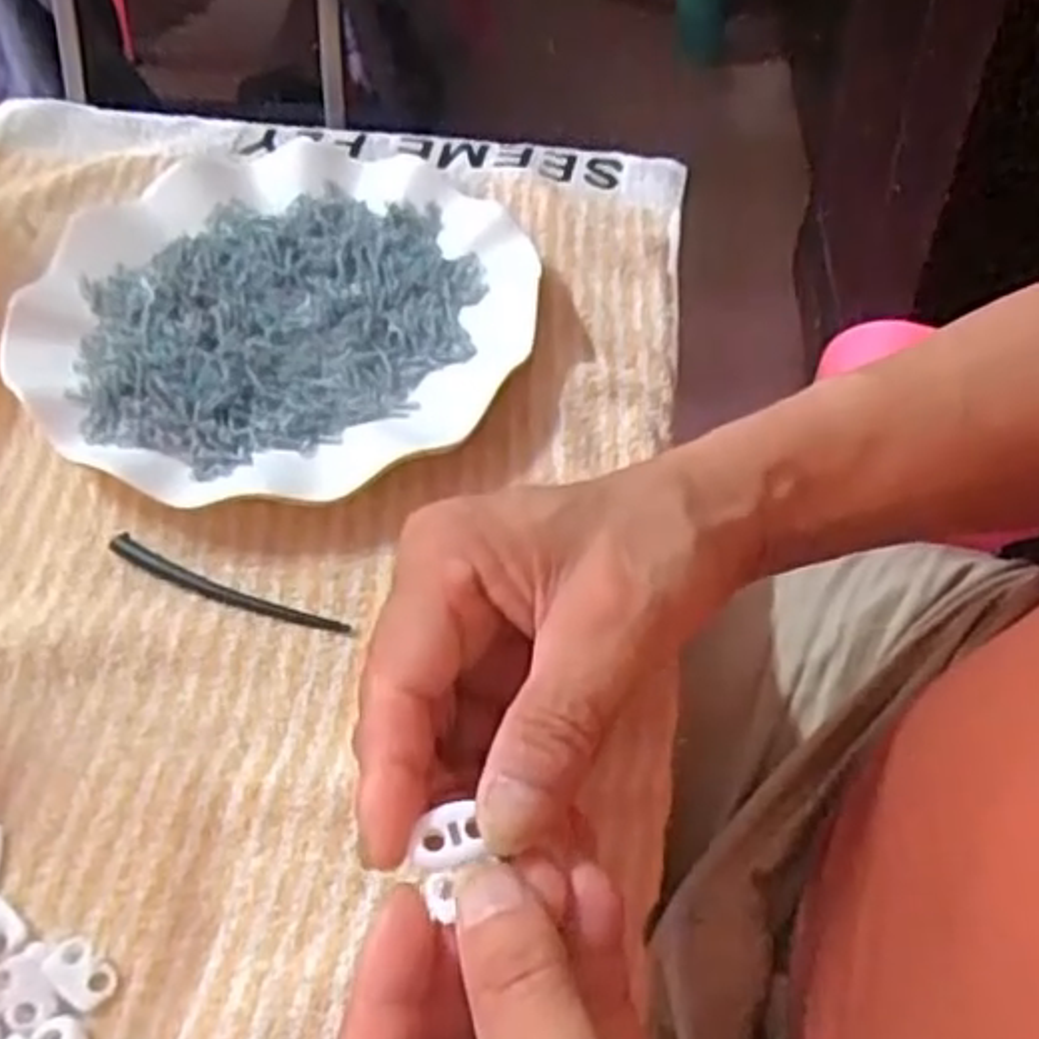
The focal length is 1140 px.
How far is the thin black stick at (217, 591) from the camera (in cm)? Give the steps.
Opposite edges: (109, 540), (347, 637)
True size ≈ 8.3 cm
Size in the image = √((347 − 109)² + (637 − 540)²) = 257 px
Depth = focal length × true size / size in the image = 1140 × 8.3 / 257 = 36.8 cm
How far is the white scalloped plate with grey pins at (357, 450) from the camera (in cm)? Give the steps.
Opposite edges: (2, 325), (537, 322)
True size ≈ 20.2 cm
Size in the image = √((537 − 2)² + (325 − 322)²) = 535 px
Depth = focal length × true size / size in the image = 1140 × 20.2 / 535 = 43.0 cm
